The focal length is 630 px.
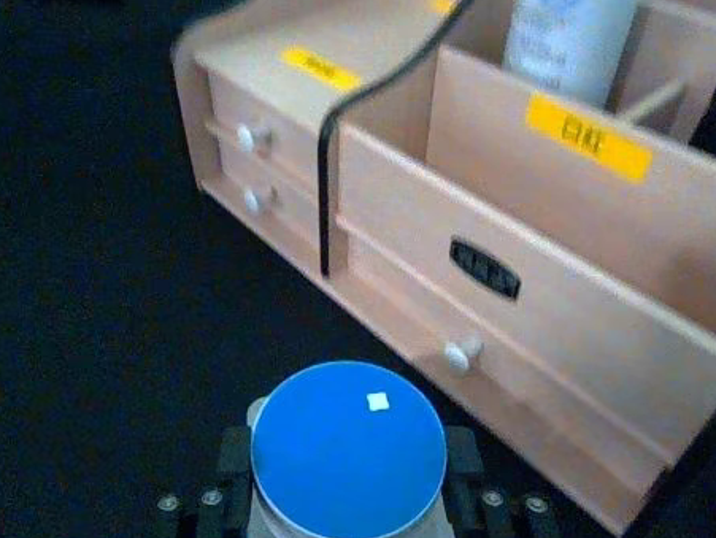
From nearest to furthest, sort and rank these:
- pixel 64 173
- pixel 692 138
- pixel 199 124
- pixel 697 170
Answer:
pixel 697 170
pixel 692 138
pixel 199 124
pixel 64 173

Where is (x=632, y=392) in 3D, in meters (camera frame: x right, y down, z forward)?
(0.084, 0.038, 0.198)

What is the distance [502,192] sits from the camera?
0.909 feet

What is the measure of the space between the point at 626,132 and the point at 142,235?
0.242 metres

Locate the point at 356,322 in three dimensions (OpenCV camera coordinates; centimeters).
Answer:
(-0.1, 2.5, 29.4)

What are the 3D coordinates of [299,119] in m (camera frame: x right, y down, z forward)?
(-0.025, -0.064, 0.266)

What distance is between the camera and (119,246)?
329 mm

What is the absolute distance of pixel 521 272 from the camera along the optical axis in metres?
0.210

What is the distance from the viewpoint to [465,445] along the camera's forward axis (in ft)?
0.498

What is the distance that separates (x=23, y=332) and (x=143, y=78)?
0.248m

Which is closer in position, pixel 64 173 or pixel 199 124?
pixel 199 124

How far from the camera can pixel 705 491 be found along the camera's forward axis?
9.39 inches

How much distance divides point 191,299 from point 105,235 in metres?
0.073

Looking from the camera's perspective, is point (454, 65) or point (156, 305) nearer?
point (454, 65)

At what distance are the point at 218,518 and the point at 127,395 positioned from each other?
147mm

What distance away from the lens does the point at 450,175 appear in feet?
0.975

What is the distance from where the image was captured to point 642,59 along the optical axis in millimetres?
265

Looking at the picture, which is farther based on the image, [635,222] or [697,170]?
[635,222]

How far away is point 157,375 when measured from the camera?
0.887ft

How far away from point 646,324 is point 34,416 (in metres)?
0.233

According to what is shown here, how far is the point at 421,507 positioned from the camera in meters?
0.136

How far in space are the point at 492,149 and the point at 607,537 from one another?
0.508 feet

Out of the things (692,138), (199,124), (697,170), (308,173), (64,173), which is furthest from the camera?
(64,173)
